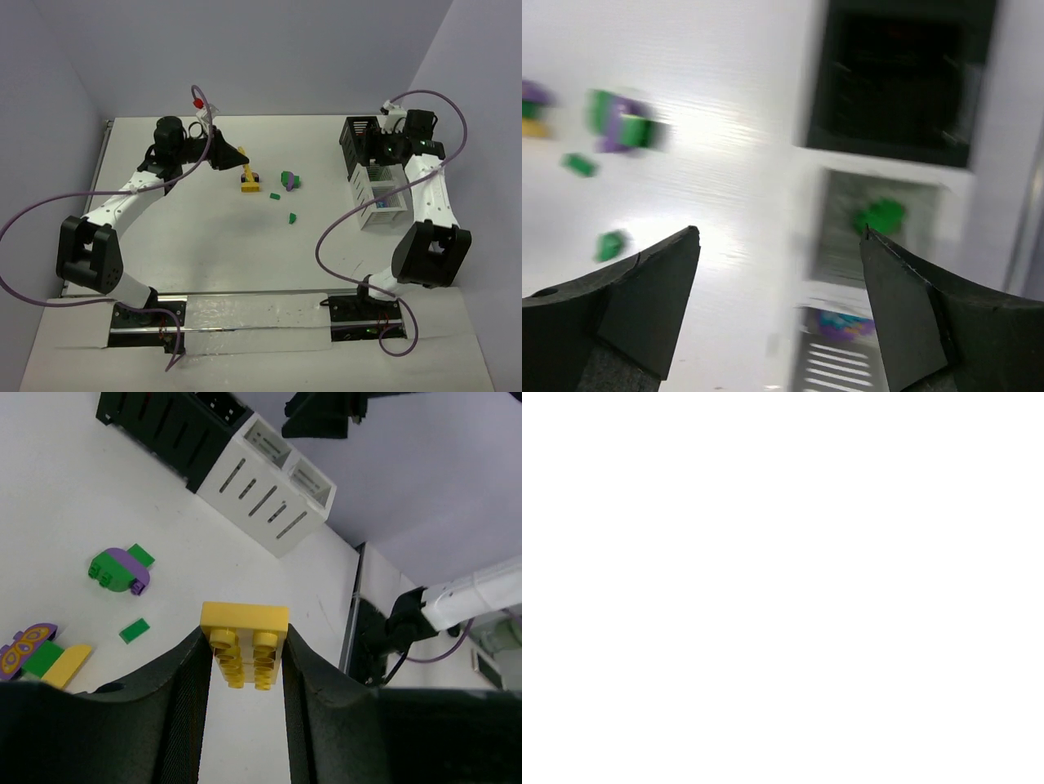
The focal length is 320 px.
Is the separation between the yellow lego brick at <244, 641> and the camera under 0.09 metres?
No.
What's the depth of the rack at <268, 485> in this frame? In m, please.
0.491 metres.
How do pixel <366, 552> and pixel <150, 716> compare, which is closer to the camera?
Pixel <150, 716>.
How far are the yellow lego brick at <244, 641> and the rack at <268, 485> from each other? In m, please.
0.408 metres.
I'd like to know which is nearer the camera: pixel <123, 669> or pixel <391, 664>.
Pixel <123, 669>.
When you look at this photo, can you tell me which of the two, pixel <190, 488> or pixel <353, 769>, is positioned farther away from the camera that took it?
Pixel <190, 488>.
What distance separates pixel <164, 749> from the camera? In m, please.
0.073 metres.
